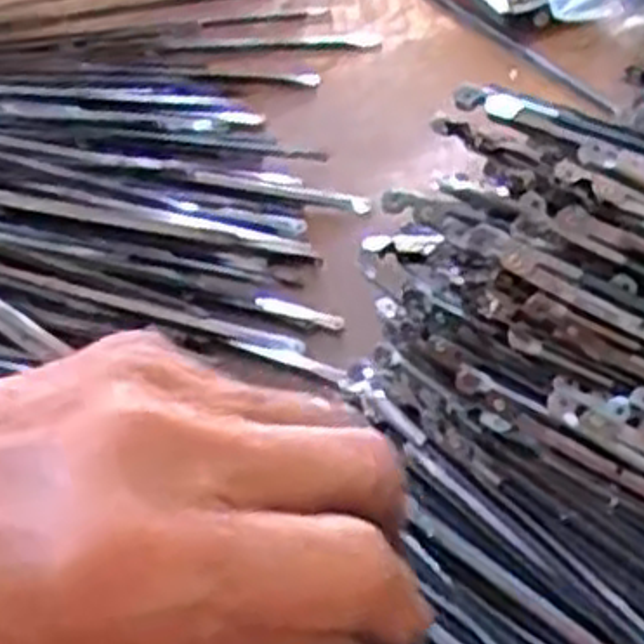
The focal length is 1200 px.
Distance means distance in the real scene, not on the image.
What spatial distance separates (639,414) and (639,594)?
0.141 ft

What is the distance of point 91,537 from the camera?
0.682ft

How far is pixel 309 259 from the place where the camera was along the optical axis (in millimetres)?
416

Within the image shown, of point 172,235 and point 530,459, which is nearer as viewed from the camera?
point 530,459

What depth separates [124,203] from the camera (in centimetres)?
43.8

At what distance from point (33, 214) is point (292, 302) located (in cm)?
10.5

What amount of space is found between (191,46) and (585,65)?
16.5 cm

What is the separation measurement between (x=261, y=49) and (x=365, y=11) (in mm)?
49

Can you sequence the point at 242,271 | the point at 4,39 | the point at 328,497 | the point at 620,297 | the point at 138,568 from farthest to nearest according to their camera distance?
1. the point at 4,39
2. the point at 242,271
3. the point at 620,297
4. the point at 328,497
5. the point at 138,568

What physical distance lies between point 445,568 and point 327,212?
165mm

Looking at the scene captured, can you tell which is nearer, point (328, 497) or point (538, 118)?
point (328, 497)

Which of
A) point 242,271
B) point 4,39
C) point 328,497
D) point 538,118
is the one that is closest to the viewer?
point 328,497

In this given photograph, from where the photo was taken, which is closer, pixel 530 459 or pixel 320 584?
pixel 320 584

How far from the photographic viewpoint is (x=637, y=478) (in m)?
0.279

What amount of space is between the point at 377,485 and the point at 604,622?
0.281 feet

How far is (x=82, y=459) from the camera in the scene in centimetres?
21.6

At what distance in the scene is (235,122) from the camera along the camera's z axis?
470 millimetres

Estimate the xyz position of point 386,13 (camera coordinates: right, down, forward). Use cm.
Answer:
(2.7, -13.3, 51.0)

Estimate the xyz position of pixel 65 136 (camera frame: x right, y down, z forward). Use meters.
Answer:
(-0.098, -0.071, 0.465)

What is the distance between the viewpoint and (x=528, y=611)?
0.296 m

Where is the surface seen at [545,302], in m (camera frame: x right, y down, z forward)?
(0.053, -0.004, 0.282)

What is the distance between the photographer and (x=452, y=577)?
1.004ft

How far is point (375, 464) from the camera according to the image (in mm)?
238
